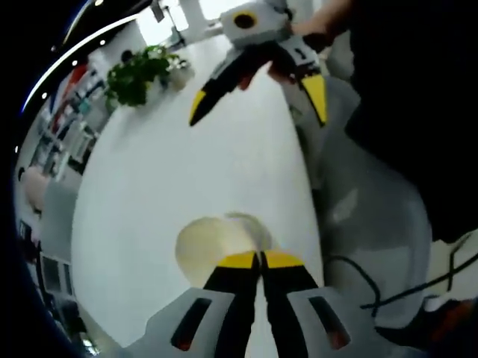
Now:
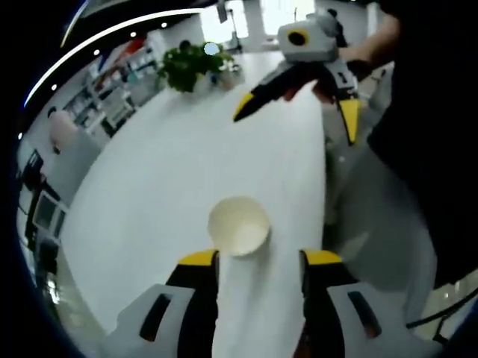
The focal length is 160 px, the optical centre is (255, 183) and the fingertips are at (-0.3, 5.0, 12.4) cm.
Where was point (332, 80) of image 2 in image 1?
[289, 58]
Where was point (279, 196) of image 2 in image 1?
[260, 190]
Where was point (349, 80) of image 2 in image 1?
[309, 56]
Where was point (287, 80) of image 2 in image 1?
[239, 69]
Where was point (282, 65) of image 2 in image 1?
[232, 53]
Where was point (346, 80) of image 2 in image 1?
[305, 55]
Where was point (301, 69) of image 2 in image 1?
[253, 53]
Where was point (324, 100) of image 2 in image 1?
[283, 80]
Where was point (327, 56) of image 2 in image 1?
[280, 34]
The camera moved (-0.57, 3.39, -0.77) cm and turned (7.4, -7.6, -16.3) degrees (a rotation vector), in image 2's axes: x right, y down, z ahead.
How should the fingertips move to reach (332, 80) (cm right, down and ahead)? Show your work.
Match in image 1: (289, 58)
Lens distortion: too large to triangulate
Depth ≈ 15.6 cm
Right of the camera ≈ 9.9 cm
Down from the camera ≈ -13.4 cm
From the fingertips = (right, down, depth) - fingertips = (9.9, -13.4, 15.6) - (-0.3, 5.0, 12.4) = (10.2, -18.4, 3.2) cm
Between the fingers? no
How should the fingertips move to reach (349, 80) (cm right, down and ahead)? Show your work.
Match in image 1: (309, 56)
Lens distortion: too large to triangulate
Depth ≈ 13.6 cm
Right of the camera ≈ 11.2 cm
Down from the camera ≈ -12.3 cm
From the fingertips = (right, down, depth) - fingertips = (11.2, -12.3, 13.6) - (-0.3, 5.0, 12.4) = (11.5, -17.3, 1.2) cm
Between the fingers? no
